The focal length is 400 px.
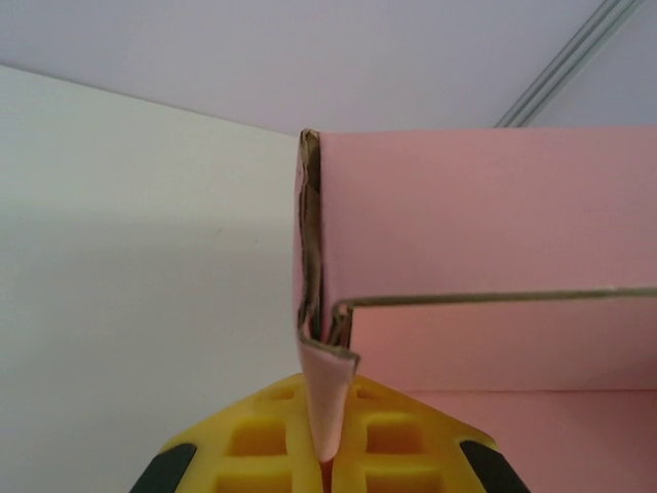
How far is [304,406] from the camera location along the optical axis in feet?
0.248

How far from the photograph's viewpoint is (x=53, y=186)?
35.7cm

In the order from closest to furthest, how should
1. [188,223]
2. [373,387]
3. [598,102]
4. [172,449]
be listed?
[172,449] < [373,387] < [188,223] < [598,102]

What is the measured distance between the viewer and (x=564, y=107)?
0.689 m

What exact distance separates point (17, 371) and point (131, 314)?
7.9 centimetres

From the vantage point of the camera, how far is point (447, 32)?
56.2 cm

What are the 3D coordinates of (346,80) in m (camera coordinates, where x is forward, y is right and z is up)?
(0.575, 0.031, 0.238)

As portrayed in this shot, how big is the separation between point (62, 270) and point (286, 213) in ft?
0.832

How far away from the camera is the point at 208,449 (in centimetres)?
6.2

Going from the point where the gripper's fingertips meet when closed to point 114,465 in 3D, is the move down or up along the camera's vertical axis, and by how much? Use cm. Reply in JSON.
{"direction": "down", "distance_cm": 9.9}

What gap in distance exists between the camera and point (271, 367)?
344 mm

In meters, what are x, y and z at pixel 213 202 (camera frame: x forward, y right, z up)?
(0.446, -0.124, 0.048)

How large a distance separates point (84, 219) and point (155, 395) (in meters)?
0.172

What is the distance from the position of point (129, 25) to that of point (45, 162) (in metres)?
0.174

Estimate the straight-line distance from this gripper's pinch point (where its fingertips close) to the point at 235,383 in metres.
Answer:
0.247

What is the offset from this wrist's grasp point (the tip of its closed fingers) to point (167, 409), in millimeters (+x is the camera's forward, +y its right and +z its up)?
(187, -112, -79)

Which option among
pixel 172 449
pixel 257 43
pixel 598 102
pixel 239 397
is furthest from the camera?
pixel 598 102

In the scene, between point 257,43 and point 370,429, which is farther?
point 257,43

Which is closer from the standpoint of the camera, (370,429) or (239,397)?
(370,429)

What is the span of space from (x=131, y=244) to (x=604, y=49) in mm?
737

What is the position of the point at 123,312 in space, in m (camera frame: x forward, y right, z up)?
(0.311, -0.156, -0.051)

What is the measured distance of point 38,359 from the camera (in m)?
0.261

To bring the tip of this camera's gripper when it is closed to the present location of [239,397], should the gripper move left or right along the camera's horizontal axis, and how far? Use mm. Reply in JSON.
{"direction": "left", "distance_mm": 68}

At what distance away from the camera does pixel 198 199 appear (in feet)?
1.439

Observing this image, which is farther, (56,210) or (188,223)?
(188,223)

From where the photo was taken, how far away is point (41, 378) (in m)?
0.255

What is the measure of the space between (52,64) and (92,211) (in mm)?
198
